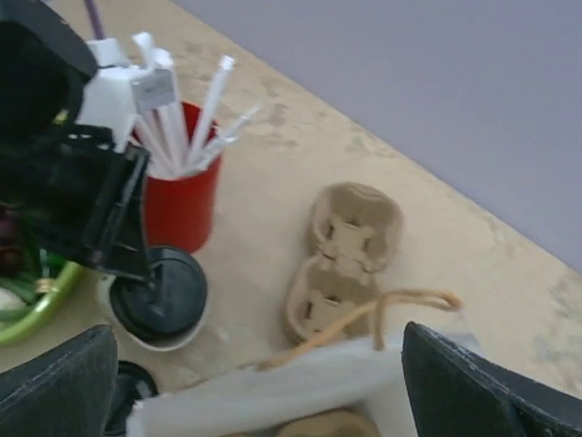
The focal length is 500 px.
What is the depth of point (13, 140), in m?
0.290
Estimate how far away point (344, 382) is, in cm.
36.9
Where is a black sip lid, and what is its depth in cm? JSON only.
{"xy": [159, 311], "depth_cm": 43.9}
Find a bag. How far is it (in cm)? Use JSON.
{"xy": [313, 379], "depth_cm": 33.9}
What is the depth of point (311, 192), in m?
0.677
